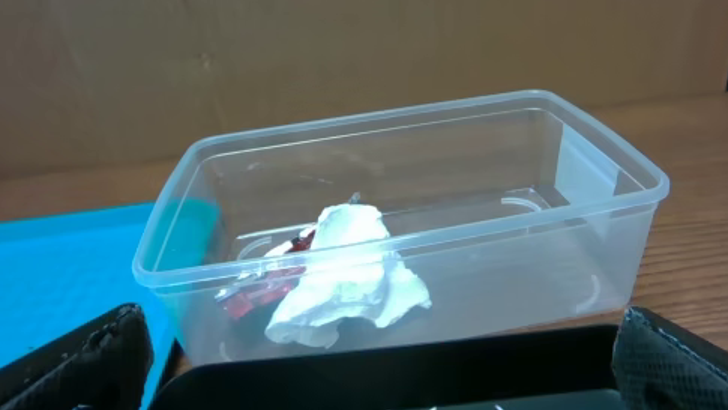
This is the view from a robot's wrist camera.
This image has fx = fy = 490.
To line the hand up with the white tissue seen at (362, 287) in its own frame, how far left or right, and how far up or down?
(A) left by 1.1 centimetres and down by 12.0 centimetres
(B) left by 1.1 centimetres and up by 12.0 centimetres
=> (A)
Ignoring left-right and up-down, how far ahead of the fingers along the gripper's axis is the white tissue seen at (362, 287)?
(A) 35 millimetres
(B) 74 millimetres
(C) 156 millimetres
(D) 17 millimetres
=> (C)
